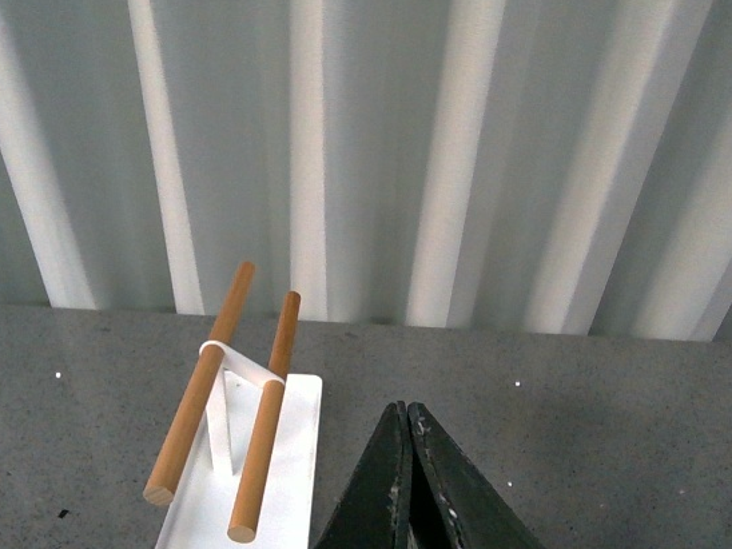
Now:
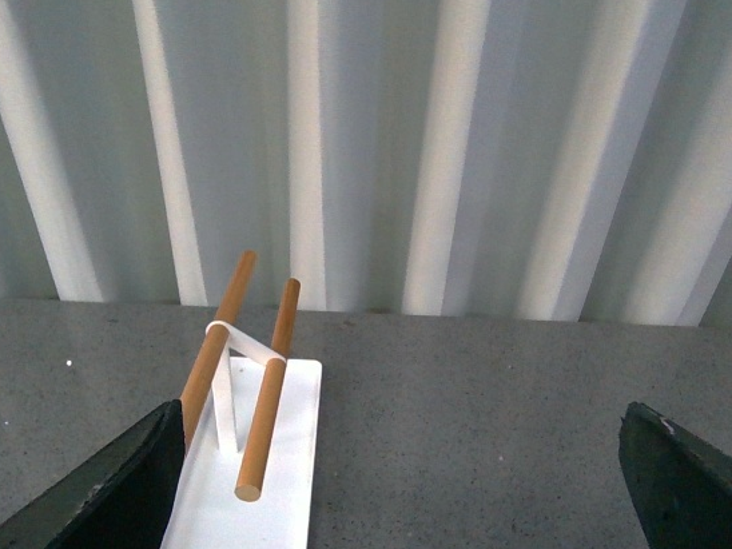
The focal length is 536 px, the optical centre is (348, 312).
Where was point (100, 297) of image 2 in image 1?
[93, 303]
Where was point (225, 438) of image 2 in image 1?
[219, 461]
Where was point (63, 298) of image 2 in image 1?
[54, 305]
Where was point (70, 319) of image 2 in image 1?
[60, 328]
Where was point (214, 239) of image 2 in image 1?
[211, 246]
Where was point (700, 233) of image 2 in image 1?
[718, 246]
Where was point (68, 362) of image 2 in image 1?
[58, 374]
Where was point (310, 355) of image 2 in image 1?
[310, 370]
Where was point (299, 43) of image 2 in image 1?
[303, 43]
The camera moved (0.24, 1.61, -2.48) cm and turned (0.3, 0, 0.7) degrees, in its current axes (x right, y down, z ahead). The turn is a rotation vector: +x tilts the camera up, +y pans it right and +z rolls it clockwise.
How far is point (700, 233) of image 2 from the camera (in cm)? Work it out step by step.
In image 1: (718, 246)
Lens distortion: small
Corrected for the turn = (718, 246) rotated by (-0.3, 0, -0.7) degrees = (717, 244)
Shift in x = 717 − 700 = 17 px
Pixels from centre = 717 − 348 = 369 px
Depth = (focal length × move right − pixels from centre × move ahead) ÷ shift = (536 × 0.24 − 369 × (-2.48)) ÷ 17 = (128.64 − (-915.12)) ÷ 17 = 1043.76 ÷ 17 = 61.4 cm
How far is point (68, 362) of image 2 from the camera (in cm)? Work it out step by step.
In image 1: (58, 374)
Lens distortion: small
Corrected for the turn = (58, 374) rotated by (-0.3, 0, -0.7) degrees = (59, 380)
Shift in y = 380 − 362 = 18 px
Pixels from centre = 380 − 312 = 68 px
Depth = (focal length × move down − pixels from centre × move ahead) ÷ shift = (536 × 1.61 − 68 × (-2.48)) ÷ 18 = (862.96 − (-168.64)) ÷ 18 = 1031.6 ÷ 18 = 57.3 cm
